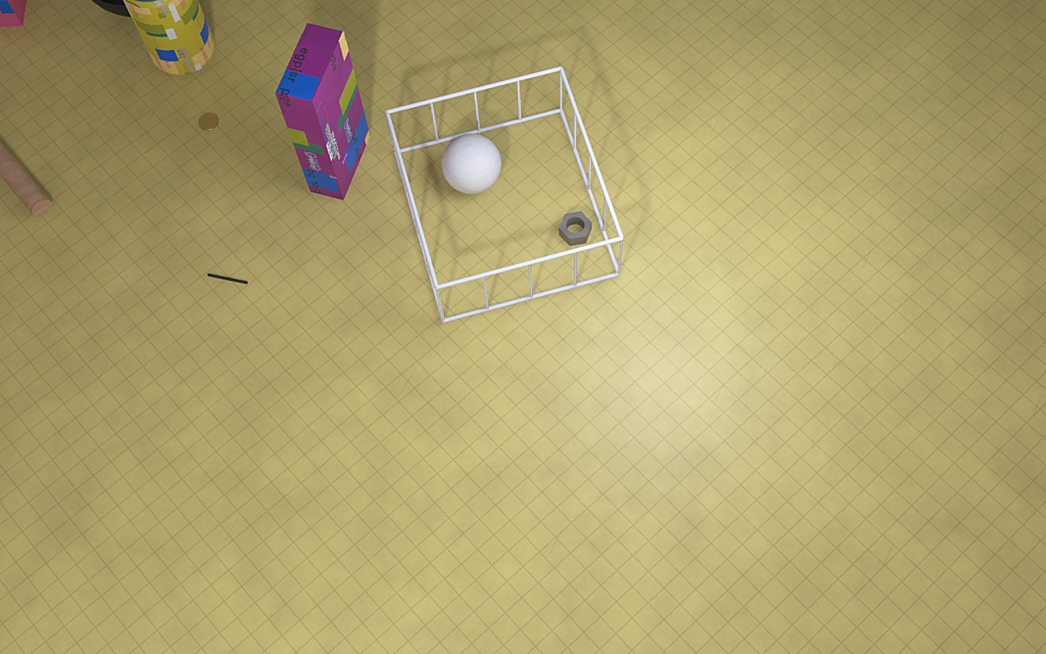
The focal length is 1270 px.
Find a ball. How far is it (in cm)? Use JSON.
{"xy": [471, 163], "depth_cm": 138.7}
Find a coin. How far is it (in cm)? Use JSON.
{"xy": [208, 121], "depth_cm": 149.1}
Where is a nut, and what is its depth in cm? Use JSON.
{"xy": [572, 221], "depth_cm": 141.5}
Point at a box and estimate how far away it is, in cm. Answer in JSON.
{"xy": [324, 110], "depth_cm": 130.4}
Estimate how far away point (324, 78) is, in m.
1.282
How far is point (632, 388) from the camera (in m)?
1.340
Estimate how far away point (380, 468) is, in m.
1.312
